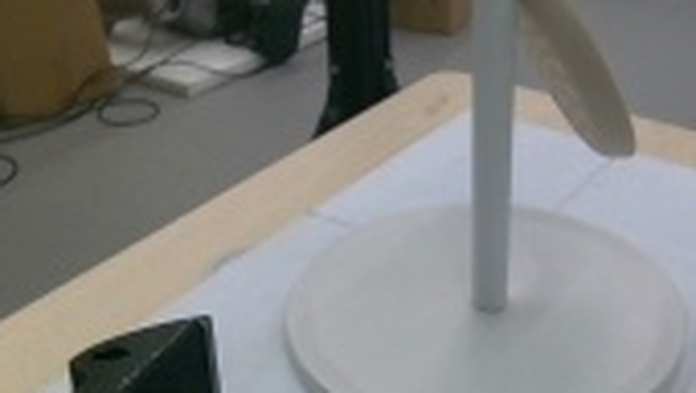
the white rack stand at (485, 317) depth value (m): 0.5
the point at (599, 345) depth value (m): 0.4
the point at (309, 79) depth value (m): 2.4
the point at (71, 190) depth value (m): 2.0
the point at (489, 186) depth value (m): 0.4
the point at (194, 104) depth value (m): 2.3
